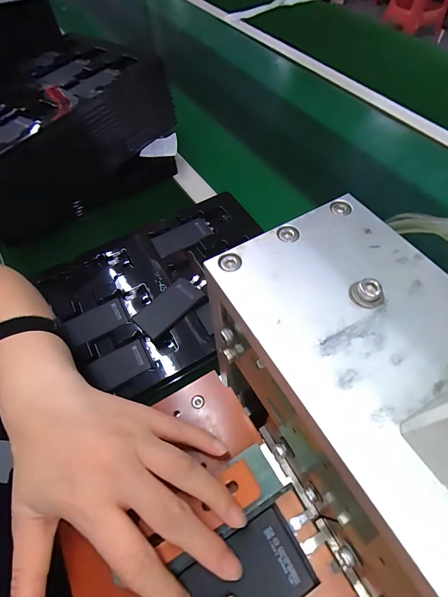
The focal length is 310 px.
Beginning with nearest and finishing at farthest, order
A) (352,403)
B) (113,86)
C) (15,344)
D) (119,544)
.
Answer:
(352,403), (119,544), (15,344), (113,86)

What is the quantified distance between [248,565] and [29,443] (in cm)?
14.9

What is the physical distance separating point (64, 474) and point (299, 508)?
0.461 feet

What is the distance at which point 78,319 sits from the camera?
1.288 feet

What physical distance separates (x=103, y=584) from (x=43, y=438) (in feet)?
0.299

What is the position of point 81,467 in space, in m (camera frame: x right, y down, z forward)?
(-0.079, 0.094, 0.173)

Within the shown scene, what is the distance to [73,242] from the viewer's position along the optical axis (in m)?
0.484

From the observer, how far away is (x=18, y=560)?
0.163 meters

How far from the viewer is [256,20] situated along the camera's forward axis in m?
0.951

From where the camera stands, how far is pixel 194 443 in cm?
20.3

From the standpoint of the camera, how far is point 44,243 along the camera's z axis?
0.482 metres

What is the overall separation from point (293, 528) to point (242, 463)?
0.152ft

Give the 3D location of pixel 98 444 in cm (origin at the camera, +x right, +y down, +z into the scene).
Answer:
(-7.2, 8.5, 18.1)

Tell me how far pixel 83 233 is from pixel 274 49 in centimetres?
71.3

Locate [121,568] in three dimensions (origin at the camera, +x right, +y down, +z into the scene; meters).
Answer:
(-0.051, 0.135, 0.156)

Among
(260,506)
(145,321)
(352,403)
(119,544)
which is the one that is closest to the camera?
(352,403)

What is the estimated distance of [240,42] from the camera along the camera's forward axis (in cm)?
85.3

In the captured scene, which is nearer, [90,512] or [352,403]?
[352,403]

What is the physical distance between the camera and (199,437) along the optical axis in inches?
8.06

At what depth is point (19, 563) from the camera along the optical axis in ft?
0.534

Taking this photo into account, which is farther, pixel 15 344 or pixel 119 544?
pixel 15 344

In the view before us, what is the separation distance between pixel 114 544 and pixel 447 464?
6.40 inches

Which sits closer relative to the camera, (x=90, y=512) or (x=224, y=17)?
(x=90, y=512)
